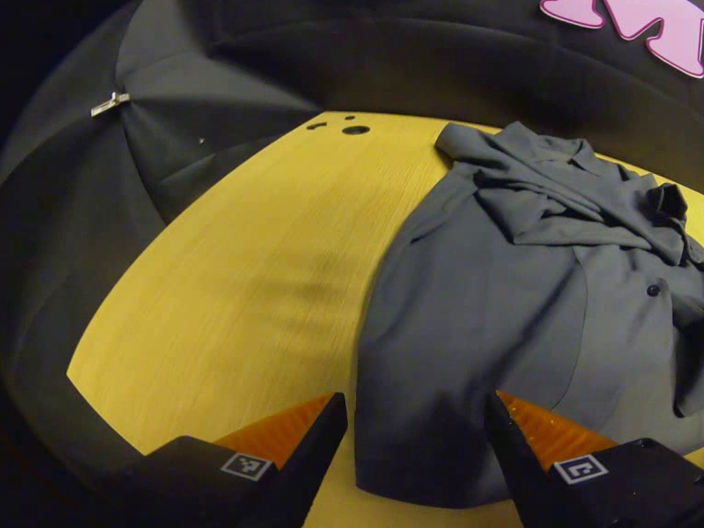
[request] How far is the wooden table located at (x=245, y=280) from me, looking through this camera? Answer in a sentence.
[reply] The wooden table located at (x=245, y=280) sits 26.5 cm from the camera.
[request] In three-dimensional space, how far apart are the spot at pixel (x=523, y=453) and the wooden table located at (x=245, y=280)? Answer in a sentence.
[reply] Measured in 3D, the distance from the spot at pixel (x=523, y=453) to the wooden table located at (x=245, y=280) is 25.6 cm.
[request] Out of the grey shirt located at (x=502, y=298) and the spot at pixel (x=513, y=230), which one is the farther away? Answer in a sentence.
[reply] Of the grey shirt located at (x=502, y=298) and the spot at pixel (x=513, y=230), the more distant from the viewpoint is the spot at pixel (x=513, y=230).
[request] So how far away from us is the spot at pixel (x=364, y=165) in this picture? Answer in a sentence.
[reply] From the viewpoint of this photo, the spot at pixel (x=364, y=165) is 40.7 cm away.
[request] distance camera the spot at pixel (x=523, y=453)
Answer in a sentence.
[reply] The z-distance from the camera to the spot at pixel (x=523, y=453) is 6.7 cm.
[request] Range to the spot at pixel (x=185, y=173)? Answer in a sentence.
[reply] Measured from the camera, the spot at pixel (x=185, y=173) is 63.1 cm away.
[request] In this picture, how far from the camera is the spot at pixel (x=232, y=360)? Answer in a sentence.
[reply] The estimated depth of the spot at pixel (x=232, y=360) from the camera is 20.7 cm.
